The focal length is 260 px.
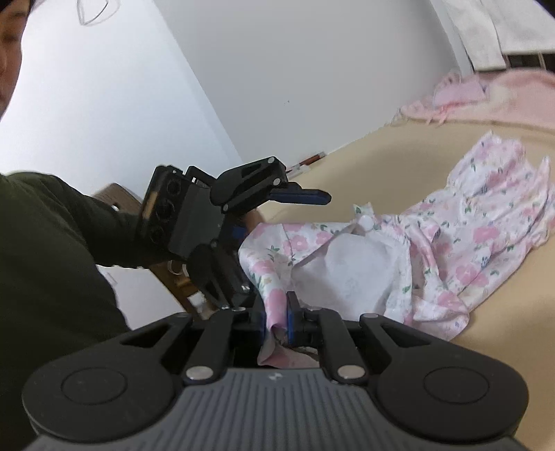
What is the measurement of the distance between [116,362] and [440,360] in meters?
0.086

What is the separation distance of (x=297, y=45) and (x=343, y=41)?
136mm

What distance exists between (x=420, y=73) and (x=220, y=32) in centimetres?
60.5

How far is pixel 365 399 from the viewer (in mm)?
47

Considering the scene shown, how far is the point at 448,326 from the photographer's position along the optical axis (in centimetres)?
13.8

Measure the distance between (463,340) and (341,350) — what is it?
0.142 metres

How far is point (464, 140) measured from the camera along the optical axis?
0.361 meters

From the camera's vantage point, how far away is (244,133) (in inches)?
22.32

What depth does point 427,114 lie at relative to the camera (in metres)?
0.524

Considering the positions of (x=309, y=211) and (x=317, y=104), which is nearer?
(x=309, y=211)

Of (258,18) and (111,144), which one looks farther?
(111,144)

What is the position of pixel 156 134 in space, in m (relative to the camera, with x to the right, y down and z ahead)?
(-0.506, -0.424, 0.939)

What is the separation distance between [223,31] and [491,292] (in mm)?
677

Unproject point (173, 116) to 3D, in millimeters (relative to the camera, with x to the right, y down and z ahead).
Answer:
(-427, -496, 928)

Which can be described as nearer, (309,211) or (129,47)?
(309,211)

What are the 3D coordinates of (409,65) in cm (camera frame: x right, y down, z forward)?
(40.2, -52.5, 59.4)

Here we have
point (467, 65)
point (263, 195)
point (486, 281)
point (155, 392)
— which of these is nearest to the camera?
point (155, 392)

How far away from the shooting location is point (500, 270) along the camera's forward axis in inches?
6.13

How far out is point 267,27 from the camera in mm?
477

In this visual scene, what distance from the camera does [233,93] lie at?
526 millimetres

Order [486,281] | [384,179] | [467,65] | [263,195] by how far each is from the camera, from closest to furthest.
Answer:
1. [486,281]
2. [263,195]
3. [384,179]
4. [467,65]

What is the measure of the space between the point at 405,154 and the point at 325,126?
9.73 inches

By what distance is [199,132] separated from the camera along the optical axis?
98.3cm
